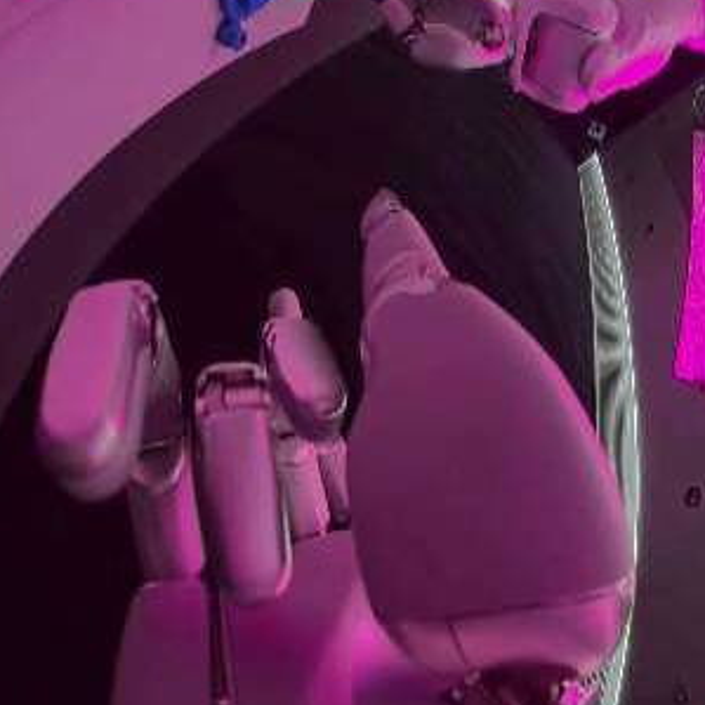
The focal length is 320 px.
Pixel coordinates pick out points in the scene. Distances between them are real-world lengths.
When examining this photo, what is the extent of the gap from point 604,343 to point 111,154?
1.83 metres

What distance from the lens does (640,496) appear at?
2.873 ft

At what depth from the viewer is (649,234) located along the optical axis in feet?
4.04

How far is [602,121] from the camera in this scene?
1739 mm

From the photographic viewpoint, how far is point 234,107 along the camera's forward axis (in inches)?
12.23

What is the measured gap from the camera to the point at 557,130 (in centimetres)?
200.2

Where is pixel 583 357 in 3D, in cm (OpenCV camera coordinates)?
(108.8, 2.4, 126.3)

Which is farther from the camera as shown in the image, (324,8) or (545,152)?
(545,152)

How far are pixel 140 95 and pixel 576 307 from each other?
5.695 feet

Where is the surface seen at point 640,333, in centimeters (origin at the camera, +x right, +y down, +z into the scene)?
(135.6, -6.3, 112.7)

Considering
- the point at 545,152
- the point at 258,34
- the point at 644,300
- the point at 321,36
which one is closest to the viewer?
the point at 258,34

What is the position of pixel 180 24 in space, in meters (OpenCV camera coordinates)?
(-0.118, -0.171, 0.152)

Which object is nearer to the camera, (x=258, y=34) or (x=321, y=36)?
(x=258, y=34)

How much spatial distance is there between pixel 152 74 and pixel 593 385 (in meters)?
1.70

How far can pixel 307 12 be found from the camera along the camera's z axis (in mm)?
287

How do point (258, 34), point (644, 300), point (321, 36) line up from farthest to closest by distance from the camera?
1. point (644, 300)
2. point (321, 36)
3. point (258, 34)

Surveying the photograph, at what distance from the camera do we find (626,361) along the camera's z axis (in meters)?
1.16

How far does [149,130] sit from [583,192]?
2673 millimetres

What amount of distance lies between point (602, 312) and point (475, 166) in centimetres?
95.3

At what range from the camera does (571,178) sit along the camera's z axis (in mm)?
1899

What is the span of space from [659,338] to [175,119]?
5.693ft

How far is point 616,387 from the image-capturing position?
1147 mm
